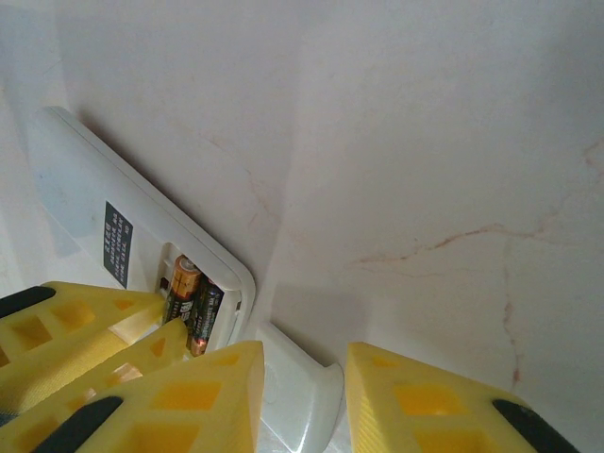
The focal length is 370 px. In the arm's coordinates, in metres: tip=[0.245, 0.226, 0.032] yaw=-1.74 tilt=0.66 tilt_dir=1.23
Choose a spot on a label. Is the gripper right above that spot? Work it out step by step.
Label: pixel (118, 228)
Spot straight below the gripper: (349, 319)
Error right in the image ≈ -0.095 m
Error up in the image ≈ 0.011 m
Image right, in the arm's axes = (cos(yaw), sin(yaw)) = (cos(-1.74), sin(-1.74)) = (-0.168, -0.986)
Image up, in the arm's axes = (-sin(yaw), cos(yaw)) = (0.986, -0.168)
Move = error right · image right + error up · image up = -0.095 · (-0.168, -0.986) + 0.011 · (0.986, -0.168) = (0.027, 0.092) m
Target = tip + move = (0.245, 0.226) + (0.027, 0.092) = (0.272, 0.318) m
Length of the move = √(0.027² + 0.092²) = 0.096 m
Lined up (within 0.02 m)? 0.096 ≥ 0.02, so no
